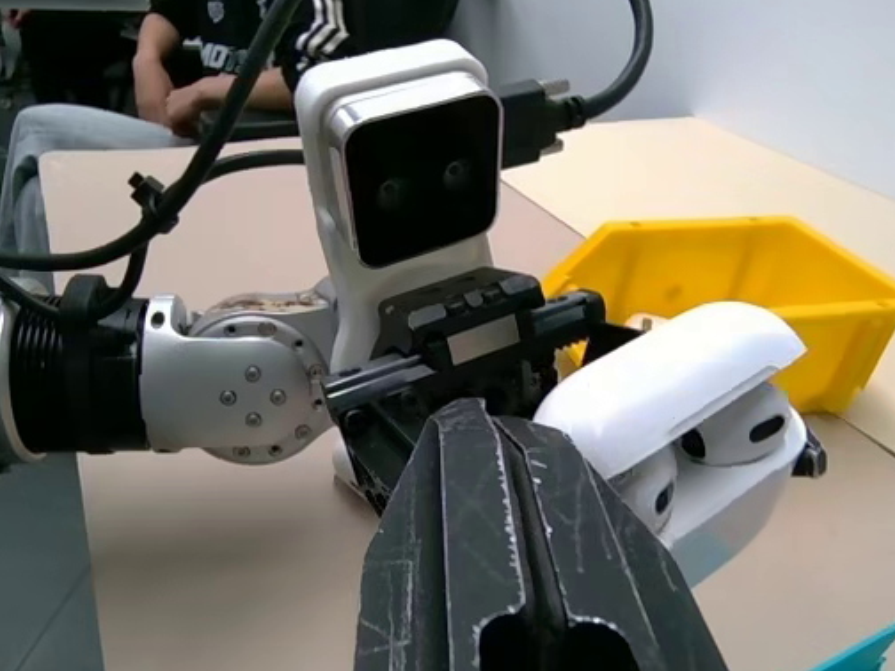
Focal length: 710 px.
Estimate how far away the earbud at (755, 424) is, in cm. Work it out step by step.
True size ≈ 1.9 cm
Edges: (698, 463), (788, 403)
Apparent size = sqrt((788 - 698)^2 + (463 - 403)^2) = 108 px
Distance from the camera = focal length * true size / apparent size = 710 * 1.9 / 108 = 12.5 cm
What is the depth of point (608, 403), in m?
0.106
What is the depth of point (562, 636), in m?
0.060
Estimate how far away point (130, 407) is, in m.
0.241
